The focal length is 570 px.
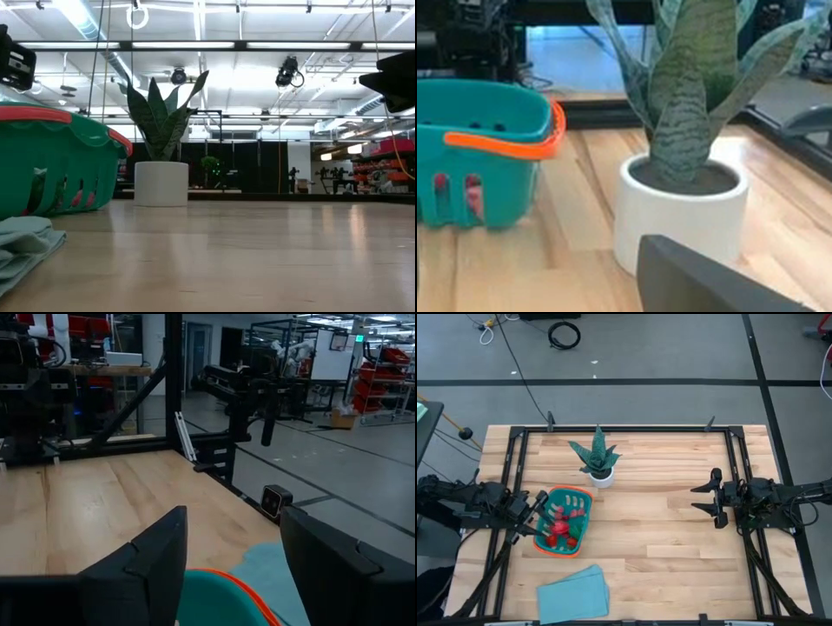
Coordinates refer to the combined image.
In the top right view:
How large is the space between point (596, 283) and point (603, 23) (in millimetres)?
195

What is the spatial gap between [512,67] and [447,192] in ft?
1.112

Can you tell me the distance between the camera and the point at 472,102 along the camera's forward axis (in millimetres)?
591

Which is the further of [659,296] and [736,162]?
[736,162]

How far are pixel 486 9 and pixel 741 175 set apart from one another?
0.285m

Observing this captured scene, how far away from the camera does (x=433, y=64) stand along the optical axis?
1.021m

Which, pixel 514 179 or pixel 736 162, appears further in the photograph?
pixel 736 162

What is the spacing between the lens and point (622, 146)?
2.368ft

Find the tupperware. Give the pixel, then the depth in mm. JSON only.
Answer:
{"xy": [426, 153], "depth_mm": 440}

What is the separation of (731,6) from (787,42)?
76mm

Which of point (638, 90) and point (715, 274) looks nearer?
point (715, 274)

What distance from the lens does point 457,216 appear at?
1.560ft

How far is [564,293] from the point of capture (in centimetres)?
41.8

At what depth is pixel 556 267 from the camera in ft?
1.476

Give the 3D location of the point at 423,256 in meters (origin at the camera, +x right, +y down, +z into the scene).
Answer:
(-0.164, 0.083, 0.444)

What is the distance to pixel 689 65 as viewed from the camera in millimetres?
379

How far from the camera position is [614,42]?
43.9 centimetres

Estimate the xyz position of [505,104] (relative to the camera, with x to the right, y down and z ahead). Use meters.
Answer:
(-0.125, -0.054, 0.588)
